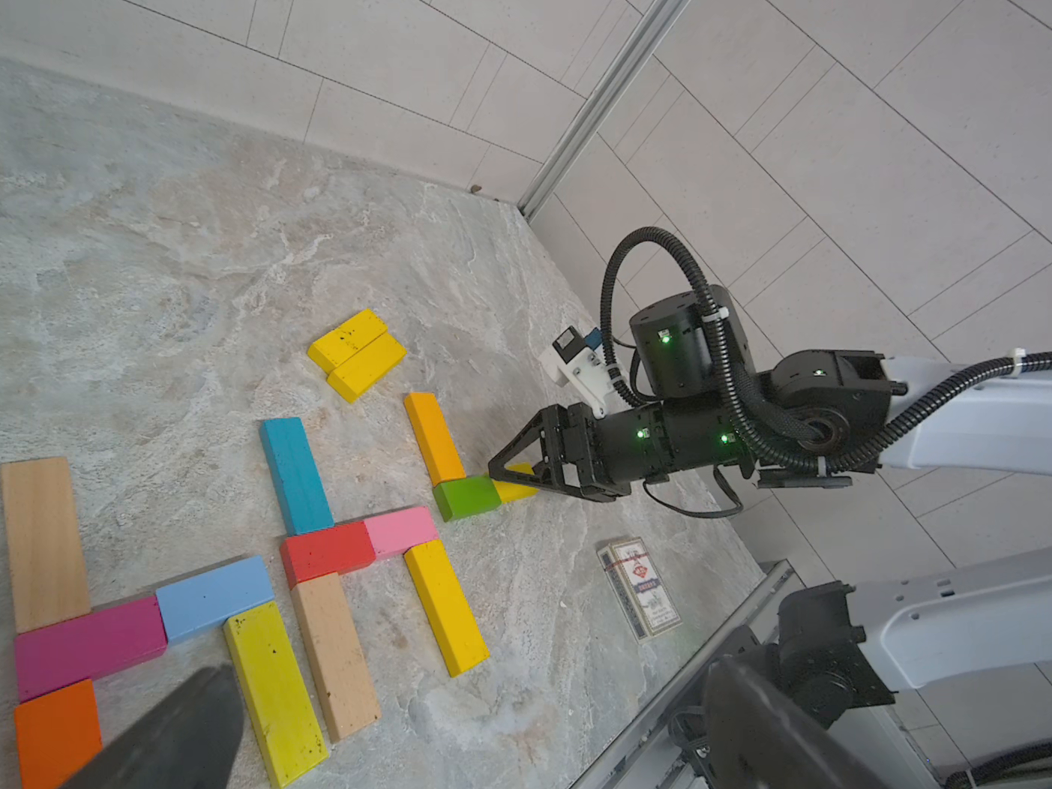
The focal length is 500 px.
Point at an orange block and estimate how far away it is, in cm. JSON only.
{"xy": [58, 726], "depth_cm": 23.0}
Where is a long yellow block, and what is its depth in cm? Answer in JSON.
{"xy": [428, 423], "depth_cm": 47.2}
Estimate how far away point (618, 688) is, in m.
0.441
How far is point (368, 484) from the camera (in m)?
0.414
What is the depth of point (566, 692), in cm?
40.9
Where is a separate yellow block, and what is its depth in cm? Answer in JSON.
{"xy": [353, 335], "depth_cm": 47.4}
